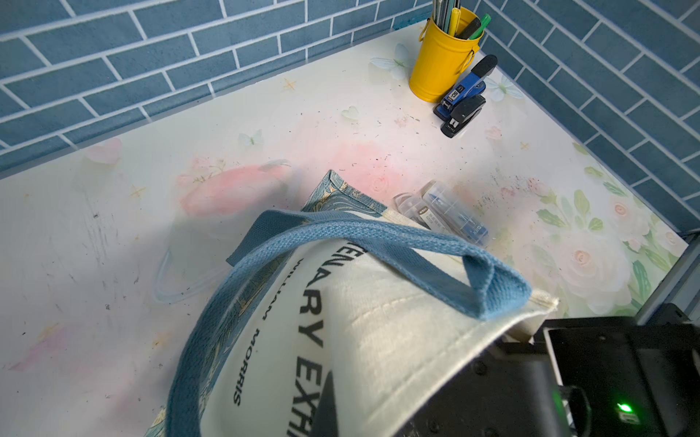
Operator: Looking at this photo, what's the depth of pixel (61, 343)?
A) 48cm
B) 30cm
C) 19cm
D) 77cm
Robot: B) 30cm
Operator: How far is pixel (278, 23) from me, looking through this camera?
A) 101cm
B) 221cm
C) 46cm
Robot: C) 46cm
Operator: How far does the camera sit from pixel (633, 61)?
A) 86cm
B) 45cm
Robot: B) 45cm
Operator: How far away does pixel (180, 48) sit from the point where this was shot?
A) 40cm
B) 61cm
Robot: A) 40cm
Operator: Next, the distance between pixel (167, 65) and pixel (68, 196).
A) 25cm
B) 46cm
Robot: A) 25cm
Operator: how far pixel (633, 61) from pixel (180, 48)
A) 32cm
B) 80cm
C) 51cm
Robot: B) 80cm
